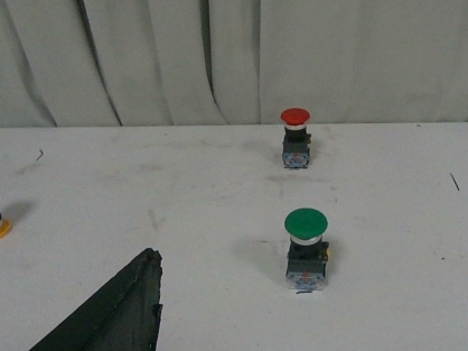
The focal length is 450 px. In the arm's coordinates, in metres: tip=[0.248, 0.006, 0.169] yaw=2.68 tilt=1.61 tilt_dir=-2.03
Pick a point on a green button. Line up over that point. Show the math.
Green button: pixel (306, 223)
Going straight down, the gripper lands: below the picture
Gap right in the picture: about 0.001 m
Gap up in the picture: about 0.242 m
Picture right, in the arm's axes = (cos(yaw), sin(yaw)) = (cos(2.68), sin(2.68)) = (-0.895, 0.445)
Picture up, in the arm's axes = (-sin(yaw), cos(yaw)) = (-0.445, -0.895)
Move = gap right * picture right + gap up * picture up = 0.001 * (-0.895, 0.445) + 0.242 * (-0.445, -0.895) = (-0.109, -0.216) m
Target = tip + move = (0.248, 0.006) + (-0.109, -0.216) = (0.139, -0.210) m
Distance to move = sqrt((-0.109)^2 + (-0.216)^2) = 0.242 m
Lined up before moving (within 0.02 m)? 0.242 >= 0.02, so no
